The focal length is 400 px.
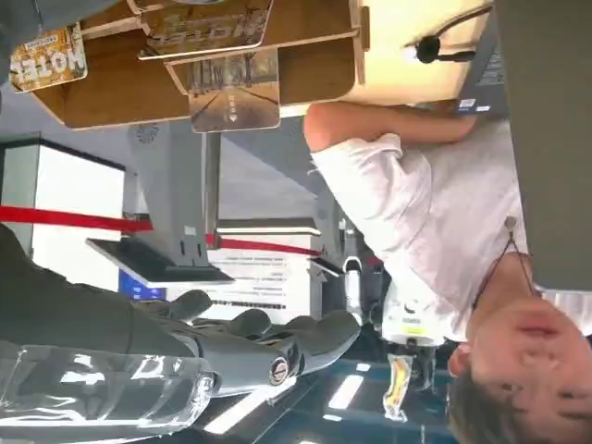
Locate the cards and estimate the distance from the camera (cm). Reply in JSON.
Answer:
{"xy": [232, 88], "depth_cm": 21.5}

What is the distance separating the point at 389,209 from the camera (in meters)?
0.564

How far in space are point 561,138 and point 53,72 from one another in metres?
0.304

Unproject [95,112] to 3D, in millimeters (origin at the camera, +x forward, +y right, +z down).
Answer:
(242, -126, -69)

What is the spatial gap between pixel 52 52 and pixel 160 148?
1.184 metres

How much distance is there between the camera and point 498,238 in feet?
1.933

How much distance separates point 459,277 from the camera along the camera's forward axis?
59.6cm

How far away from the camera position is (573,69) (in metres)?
0.284

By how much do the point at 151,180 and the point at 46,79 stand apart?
3.906 ft

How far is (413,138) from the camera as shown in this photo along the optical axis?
591 millimetres

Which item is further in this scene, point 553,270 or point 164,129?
point 164,129

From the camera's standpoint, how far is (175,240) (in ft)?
4.200

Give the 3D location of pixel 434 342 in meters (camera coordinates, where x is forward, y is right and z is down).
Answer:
(1.984, 0.660, 0.582)

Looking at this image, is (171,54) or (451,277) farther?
(451,277)

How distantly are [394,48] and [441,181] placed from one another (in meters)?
0.231

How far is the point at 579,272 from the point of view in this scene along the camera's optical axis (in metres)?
0.234

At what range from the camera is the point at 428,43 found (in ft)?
1.303

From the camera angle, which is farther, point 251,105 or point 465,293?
point 465,293
